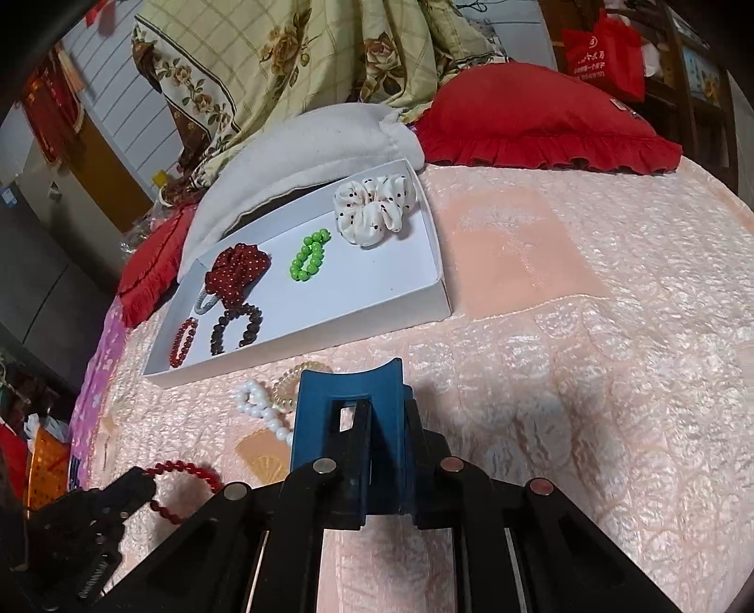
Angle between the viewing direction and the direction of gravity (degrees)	45
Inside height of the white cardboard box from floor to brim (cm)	3
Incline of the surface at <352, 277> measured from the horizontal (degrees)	1
